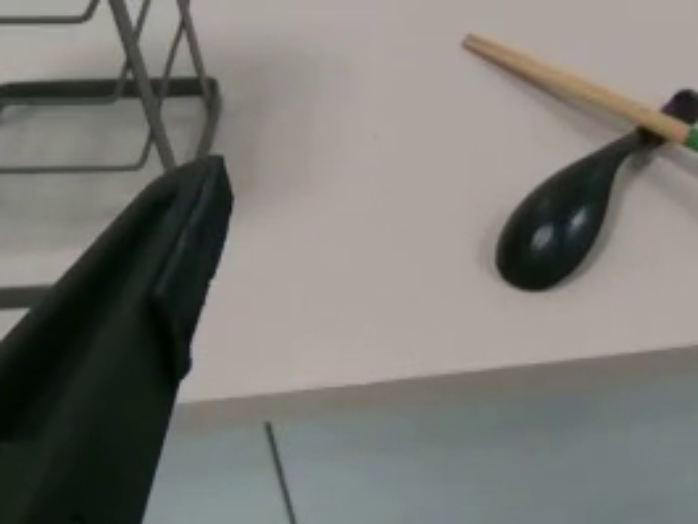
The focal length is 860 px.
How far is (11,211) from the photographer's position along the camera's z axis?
0.427m

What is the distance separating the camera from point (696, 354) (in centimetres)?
33.1

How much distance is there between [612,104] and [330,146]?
14.5cm

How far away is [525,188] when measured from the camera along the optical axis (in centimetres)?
41.0

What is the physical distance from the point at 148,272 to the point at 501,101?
1.258ft

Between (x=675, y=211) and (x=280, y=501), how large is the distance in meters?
0.225

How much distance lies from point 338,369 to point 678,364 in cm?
13.5

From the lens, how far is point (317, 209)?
413 mm

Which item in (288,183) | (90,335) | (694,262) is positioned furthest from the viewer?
(288,183)

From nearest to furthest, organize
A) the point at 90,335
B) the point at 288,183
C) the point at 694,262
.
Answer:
the point at 90,335 < the point at 694,262 < the point at 288,183

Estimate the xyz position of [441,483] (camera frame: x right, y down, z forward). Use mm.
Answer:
(43, 103, 407)

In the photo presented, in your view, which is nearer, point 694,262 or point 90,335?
point 90,335

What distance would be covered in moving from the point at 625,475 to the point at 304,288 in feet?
0.603

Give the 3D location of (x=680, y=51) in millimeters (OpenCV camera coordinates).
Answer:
(195, -125, 489)

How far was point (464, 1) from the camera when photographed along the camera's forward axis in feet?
1.823

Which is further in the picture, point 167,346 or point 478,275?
point 478,275

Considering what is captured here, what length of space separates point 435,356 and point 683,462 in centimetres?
16.0

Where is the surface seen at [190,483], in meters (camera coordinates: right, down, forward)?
(-0.066, 0.096, 0.396)

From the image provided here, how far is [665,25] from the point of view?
51.4cm

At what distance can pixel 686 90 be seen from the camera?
17.39 inches

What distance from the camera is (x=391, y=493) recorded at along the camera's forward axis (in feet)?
1.345

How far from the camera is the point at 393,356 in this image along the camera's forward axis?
0.342 meters

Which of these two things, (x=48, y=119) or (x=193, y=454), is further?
(x=48, y=119)
